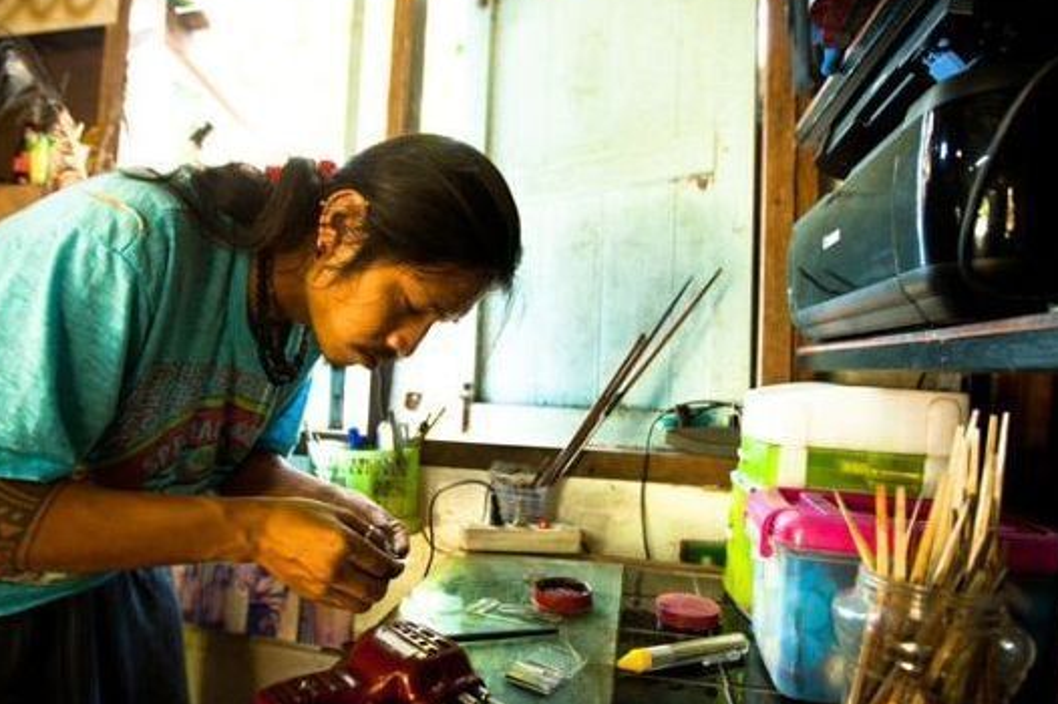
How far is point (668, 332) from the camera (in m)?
1.684
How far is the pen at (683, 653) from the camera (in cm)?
93.0
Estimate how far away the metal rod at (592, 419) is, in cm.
158.2
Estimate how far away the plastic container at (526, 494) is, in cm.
155.4
